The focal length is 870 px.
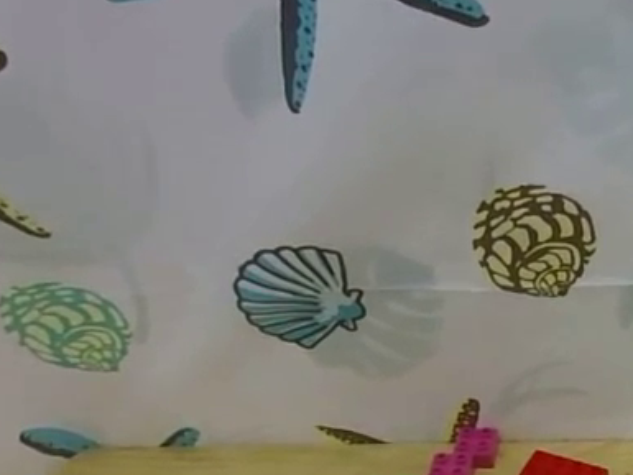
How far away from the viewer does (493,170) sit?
0.557 m

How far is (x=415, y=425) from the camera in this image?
732mm

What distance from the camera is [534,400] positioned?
0.684 meters

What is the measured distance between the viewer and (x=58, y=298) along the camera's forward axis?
71.9 centimetres

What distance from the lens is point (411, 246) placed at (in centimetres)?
61.2

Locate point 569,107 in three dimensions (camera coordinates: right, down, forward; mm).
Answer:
(144, -89, 518)

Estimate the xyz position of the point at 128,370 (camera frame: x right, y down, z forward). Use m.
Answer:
(-0.140, 0.116, 0.766)

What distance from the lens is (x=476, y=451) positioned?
697 mm

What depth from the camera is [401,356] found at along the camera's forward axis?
0.685 m

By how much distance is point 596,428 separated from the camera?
0.688 m

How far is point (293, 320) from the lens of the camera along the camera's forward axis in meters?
0.680
